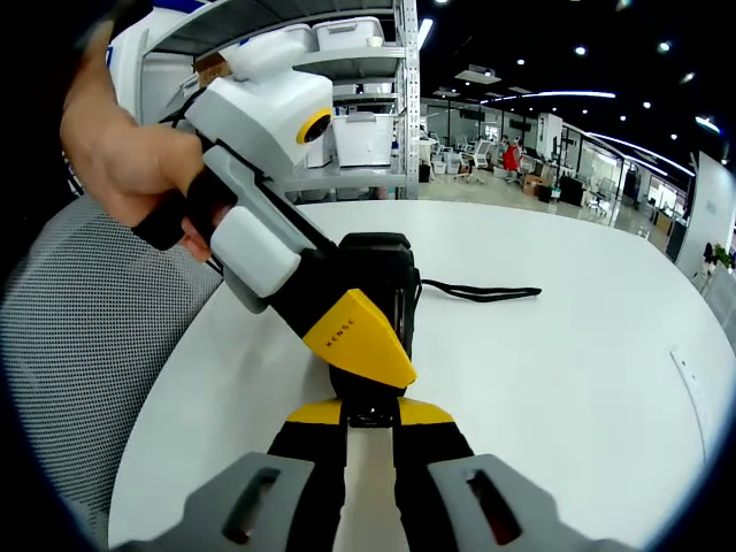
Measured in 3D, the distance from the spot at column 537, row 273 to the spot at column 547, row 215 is thirty-three centimetres.
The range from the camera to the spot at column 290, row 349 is eighteen centimetres.
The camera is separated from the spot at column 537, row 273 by twenty-six centimetres.
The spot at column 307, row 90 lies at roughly nine centimetres from the camera.
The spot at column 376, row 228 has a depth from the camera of thirty-six centimetres.
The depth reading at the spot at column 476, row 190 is three hundred forty-six centimetres.
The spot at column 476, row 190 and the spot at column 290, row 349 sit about four hundred four centimetres from each other.
